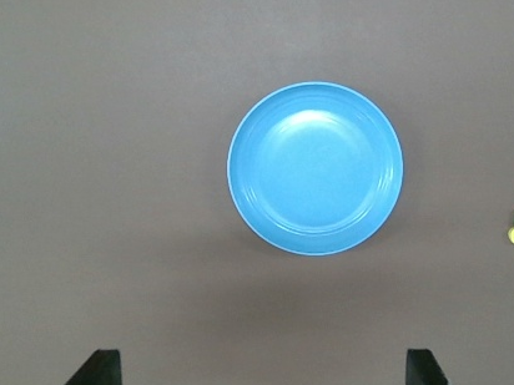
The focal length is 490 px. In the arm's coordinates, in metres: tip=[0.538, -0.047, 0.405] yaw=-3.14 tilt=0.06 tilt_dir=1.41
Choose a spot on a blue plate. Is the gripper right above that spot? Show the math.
Blue plate: pixel (315, 156)
Going straight down, the gripper lands at: (290, 179)
Gap right in the image ≈ 0.029 m
Gap up in the image ≈ 0.027 m
Image right, in the arm's axes = (cos(yaw), sin(yaw)) = (cos(-3.14), sin(-3.14)) = (-1.000, -0.002)
Image up, in the arm's axes = (-sin(yaw), cos(yaw)) = (0.002, -1.000)
Move = gap right × image right + gap up × image up = 0.029 × (-1.000, -0.002) + 0.027 × (0.002, -1.000) = (-0.029, -0.027) m
New position = tip + move = (0.538, -0.047) + (-0.029, -0.027) = (0.509, -0.074) m
Distance to move = √((-0.029)² + (-0.027)²) = 0.040 m
Lined up (within 0.02 m)? 0.040 ≥ 0.02, so no
